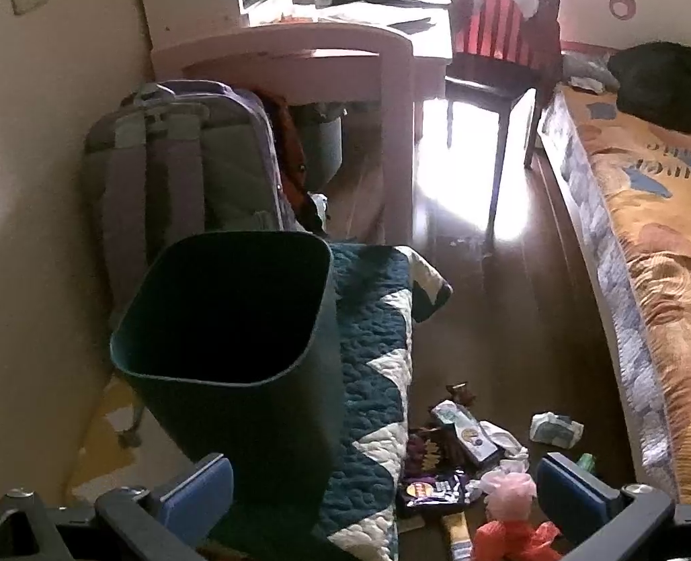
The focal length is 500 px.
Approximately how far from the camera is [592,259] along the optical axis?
1114mm

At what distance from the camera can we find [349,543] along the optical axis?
582 mm

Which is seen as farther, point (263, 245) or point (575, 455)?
point (575, 455)

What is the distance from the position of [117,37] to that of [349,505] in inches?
33.11

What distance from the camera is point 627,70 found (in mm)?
1439

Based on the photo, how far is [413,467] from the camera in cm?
99.8

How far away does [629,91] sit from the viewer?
1.39 metres

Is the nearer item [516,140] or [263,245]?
[263,245]

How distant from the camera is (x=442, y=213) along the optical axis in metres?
1.68

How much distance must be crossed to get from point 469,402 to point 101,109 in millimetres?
972

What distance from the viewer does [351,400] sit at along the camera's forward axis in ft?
2.43

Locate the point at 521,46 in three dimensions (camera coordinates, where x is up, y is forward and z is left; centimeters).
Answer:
(83.0, 155.3, -58.3)

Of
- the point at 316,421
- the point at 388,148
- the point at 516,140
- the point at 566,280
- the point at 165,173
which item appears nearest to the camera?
the point at 316,421

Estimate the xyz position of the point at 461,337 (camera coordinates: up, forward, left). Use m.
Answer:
(-0.144, 1.280, -0.297)

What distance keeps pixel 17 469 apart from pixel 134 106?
537 millimetres

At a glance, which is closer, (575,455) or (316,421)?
(316,421)

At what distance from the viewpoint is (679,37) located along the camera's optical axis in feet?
4.74

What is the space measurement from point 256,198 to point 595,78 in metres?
1.34

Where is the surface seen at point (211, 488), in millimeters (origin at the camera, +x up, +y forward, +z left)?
(-53, 121, 36)

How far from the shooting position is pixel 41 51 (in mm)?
583

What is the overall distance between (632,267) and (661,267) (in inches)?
2.43

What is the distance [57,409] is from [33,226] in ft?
0.91

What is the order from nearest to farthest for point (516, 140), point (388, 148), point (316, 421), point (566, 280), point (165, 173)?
point (316, 421) < point (165, 173) < point (388, 148) < point (566, 280) < point (516, 140)
